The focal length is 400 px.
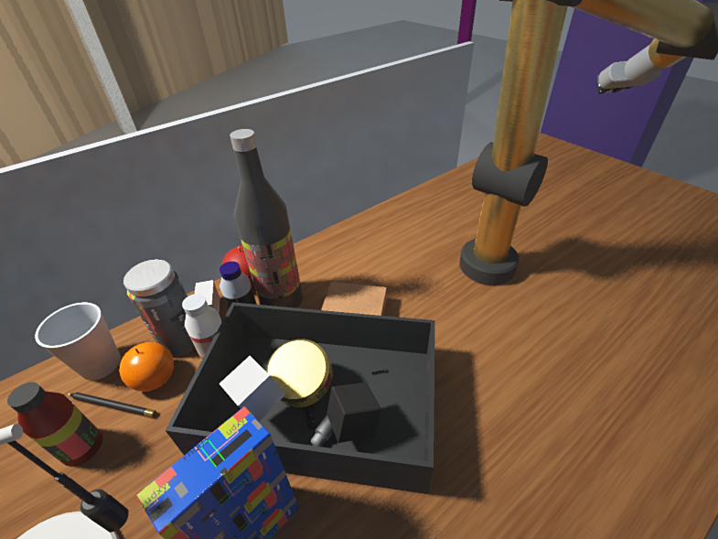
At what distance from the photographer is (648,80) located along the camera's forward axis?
0.820m

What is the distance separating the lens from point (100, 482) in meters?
0.484

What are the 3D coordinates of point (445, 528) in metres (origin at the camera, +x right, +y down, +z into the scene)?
(0.095, 0.282, 0.436)

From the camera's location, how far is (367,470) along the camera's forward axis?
44.3cm

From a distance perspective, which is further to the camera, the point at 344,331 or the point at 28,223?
the point at 28,223

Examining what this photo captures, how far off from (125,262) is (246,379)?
2.001 ft

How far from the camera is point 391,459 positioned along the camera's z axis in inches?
16.51

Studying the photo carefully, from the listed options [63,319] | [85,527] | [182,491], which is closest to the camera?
[182,491]

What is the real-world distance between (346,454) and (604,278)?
1.857 feet

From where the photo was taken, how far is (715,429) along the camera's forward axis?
506 mm

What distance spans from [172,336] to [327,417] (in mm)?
261

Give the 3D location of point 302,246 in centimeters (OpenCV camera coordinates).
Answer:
(-11.6, -4.7, 81.3)

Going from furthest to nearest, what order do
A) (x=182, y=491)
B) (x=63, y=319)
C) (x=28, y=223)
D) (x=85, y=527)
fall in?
1. (x=28, y=223)
2. (x=63, y=319)
3. (x=85, y=527)
4. (x=182, y=491)

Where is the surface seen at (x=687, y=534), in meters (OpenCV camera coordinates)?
(0.348, 0.281, 0.424)

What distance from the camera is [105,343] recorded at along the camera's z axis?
22.57 inches

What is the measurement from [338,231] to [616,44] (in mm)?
1644

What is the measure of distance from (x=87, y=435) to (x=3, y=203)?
493mm

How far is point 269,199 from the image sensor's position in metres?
0.550

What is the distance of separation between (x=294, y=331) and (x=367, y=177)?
2.455 ft

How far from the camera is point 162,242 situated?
36.93 inches

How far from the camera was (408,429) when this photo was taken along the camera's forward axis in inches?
20.35

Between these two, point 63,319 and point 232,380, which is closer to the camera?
point 232,380
